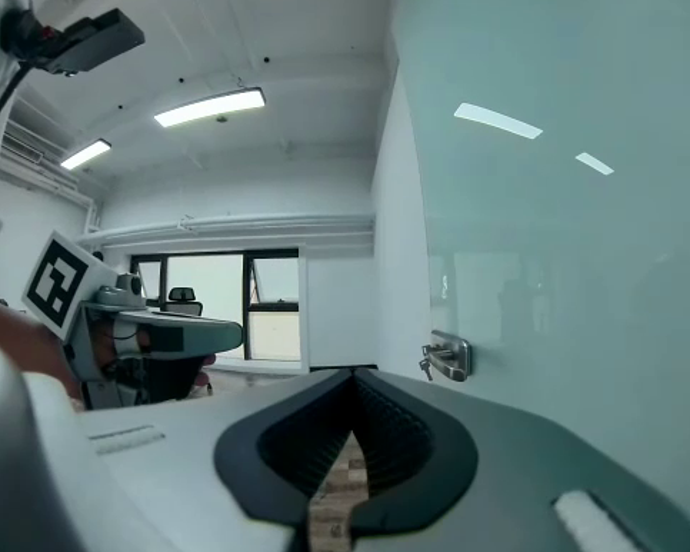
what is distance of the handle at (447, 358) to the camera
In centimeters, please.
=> Roughly 42 cm.
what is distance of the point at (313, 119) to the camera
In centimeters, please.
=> Roughly 231 cm.
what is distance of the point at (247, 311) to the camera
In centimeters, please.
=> Roughly 313 cm.
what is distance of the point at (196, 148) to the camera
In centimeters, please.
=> Roughly 261 cm.
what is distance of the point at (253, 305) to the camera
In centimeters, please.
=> Roughly 314 cm.
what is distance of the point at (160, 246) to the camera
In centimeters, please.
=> Roughly 310 cm.
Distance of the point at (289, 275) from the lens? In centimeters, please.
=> Depth: 312 cm.
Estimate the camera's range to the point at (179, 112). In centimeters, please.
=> The camera is 144 cm from the point at (179, 112).
